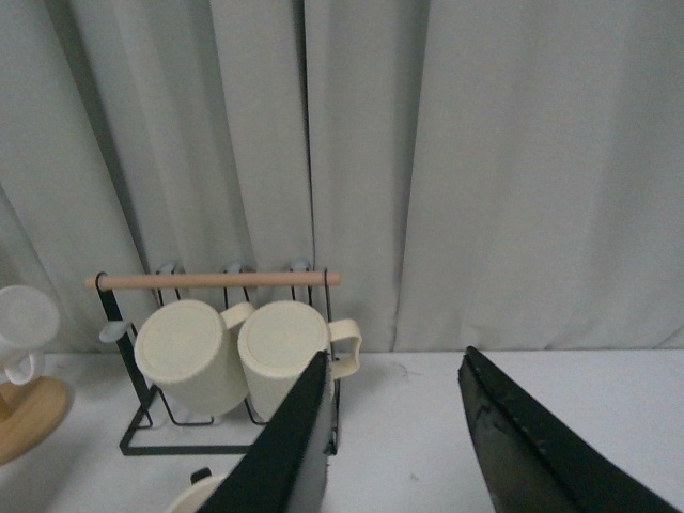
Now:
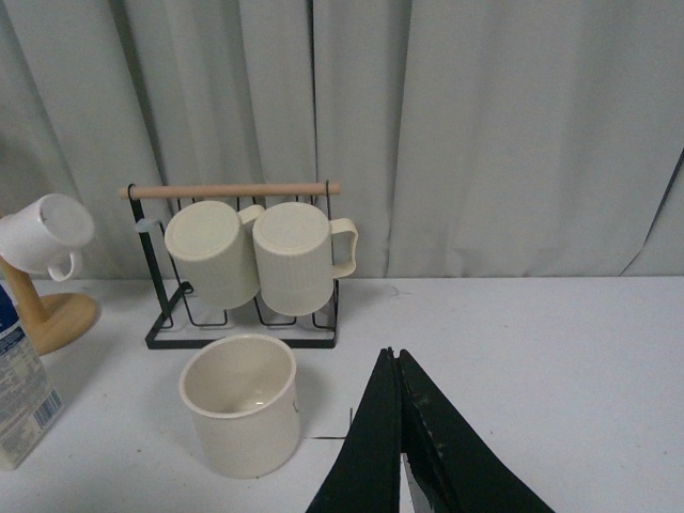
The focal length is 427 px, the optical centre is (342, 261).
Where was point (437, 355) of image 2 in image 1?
[455, 464]
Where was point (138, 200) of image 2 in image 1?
[108, 290]
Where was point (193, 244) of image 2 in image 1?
[168, 359]
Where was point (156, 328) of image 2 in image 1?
[132, 428]
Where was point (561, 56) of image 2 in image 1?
[598, 124]
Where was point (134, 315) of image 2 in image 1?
[109, 406]
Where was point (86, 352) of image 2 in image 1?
[51, 459]
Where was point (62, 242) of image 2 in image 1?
[19, 345]
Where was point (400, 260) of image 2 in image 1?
[408, 336]
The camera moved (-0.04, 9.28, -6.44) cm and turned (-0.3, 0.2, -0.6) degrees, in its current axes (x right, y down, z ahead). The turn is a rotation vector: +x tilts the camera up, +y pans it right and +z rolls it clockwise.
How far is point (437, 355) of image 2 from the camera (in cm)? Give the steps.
In image 1: (455, 464)
Lens distortion: small
Corrected for the turn = (455, 464) rotated by (0.3, -0.2, 0.6) degrees = (451, 462)
Shift in y = 462 - 355 = 107 px
Pixels from centre = 462 - 261 = 201 px
Depth = (focal length * move down - pixels from centre * move ahead) / shift = (427 * 9.28 - 201 * (-6.44)) / 107 = (3962.56 - (-1294.44)) / 107 = 5257 / 107 = 49.1 cm
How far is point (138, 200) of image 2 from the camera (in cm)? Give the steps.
In image 1: (108, 290)
Lens distortion: small
Corrected for the turn = (108, 290) rotated by (0.3, -0.2, 0.6) degrees = (106, 285)
Shift in y = 285 - 200 = 85 px
Pixels from centre = 285 - 261 = 24 px
Depth = (focal length * move down - pixels from centre * move ahead) / shift = (427 * 9.28 - 24 * (-6.44)) / 85 = (3962.56 - (-154.56)) / 85 = 4117.12 / 85 = 48.4 cm
